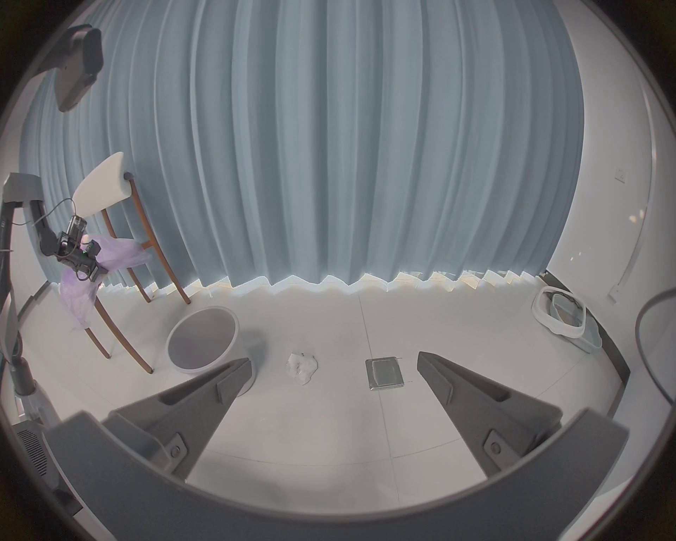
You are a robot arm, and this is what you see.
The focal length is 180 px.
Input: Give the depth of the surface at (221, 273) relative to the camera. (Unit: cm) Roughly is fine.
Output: about 93 cm
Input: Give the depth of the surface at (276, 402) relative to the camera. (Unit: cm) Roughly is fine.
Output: about 48 cm
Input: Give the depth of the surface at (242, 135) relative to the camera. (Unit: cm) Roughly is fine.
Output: about 54 cm
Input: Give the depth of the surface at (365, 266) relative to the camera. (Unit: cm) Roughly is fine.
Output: about 92 cm
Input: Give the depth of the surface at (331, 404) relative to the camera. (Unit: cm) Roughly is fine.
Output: about 49 cm
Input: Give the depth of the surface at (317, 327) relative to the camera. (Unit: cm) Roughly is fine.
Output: about 74 cm
